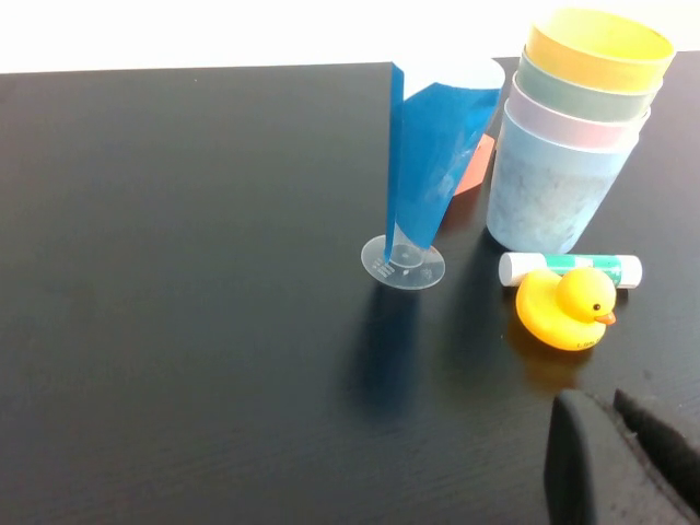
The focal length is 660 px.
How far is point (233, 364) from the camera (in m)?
0.34
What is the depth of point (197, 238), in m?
0.42
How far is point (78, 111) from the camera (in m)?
0.54
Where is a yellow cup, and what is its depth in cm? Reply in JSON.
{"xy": [596, 38], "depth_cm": 39.2}
